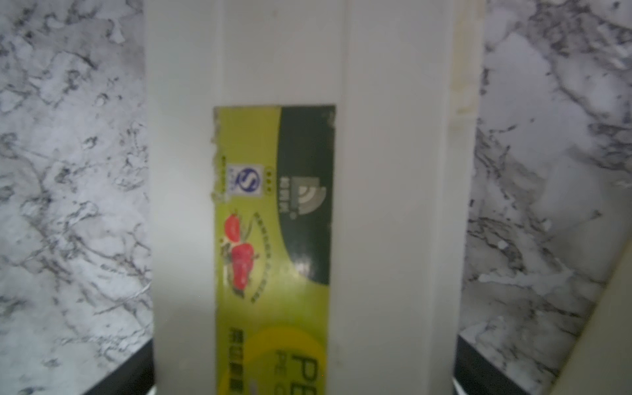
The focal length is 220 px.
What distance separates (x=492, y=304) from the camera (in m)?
0.103

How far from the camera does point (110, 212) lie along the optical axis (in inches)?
3.65

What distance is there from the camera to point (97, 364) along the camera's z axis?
0.316ft

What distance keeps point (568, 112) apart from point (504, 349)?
0.107 metres

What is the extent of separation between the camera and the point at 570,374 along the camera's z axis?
106mm

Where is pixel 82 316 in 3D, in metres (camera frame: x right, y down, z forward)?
(-0.097, 0.049, 0.095)

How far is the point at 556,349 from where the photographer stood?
0.107 meters

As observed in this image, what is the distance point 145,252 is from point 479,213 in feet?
0.486

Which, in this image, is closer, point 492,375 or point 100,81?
point 492,375

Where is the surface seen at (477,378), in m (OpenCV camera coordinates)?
(0.048, 0.049, 0.063)

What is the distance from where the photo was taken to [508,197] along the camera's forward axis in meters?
0.101

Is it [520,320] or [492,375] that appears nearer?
[492,375]

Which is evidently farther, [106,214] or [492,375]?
[106,214]

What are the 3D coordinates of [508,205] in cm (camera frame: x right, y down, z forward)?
(9.1, 0.5, 10.1)

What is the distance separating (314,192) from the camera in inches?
2.12

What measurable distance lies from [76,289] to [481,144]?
0.185 metres

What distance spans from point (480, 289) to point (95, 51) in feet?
0.625

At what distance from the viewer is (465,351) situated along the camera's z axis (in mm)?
70

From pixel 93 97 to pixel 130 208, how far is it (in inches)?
1.74

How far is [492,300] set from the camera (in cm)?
10.3

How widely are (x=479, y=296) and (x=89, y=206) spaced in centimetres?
17.5
